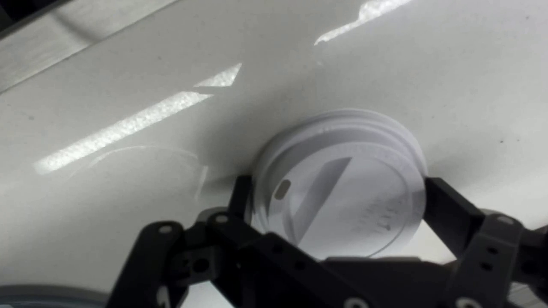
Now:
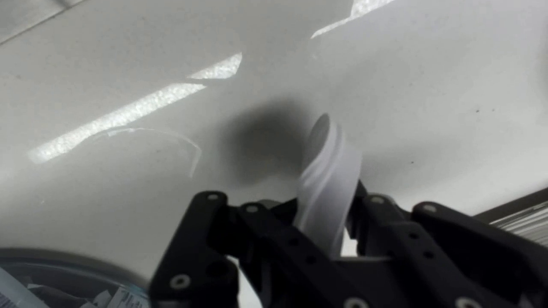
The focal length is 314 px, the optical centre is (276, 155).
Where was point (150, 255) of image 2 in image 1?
hidden
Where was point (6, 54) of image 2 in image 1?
[19, 96]
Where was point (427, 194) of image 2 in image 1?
hidden
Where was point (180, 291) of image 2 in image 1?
on the gripper
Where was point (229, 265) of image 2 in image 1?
on the gripper
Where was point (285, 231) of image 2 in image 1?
on the gripper
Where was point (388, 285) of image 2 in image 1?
on the gripper
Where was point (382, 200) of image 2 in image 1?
on the gripper
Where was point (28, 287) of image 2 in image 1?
out of view
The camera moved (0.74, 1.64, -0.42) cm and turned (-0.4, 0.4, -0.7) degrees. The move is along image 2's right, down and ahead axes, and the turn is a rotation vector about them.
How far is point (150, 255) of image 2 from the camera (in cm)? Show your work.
Same point in image 1: hidden, so can't triangulate
Estimated depth ≈ 19.0 cm
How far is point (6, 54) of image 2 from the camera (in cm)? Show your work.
Same point in image 1: (19, 96)
Lens distortion: small
Without the rotation = (19, 96) rotated by (0.4, -0.4, 0.7) degrees = (16, 90)
Disparity in y = 90 - 54 = 36 px
Pixels from centre = 90 - 155 = -65 px
Depth = (focal length · move down - pixels from centre · move ahead) / disparity = (314 · 1.64 - (-65) · (-0.42)) / 36 = (514.96 - 27.3) / 36 = 487.66 / 36 = 13.5 cm
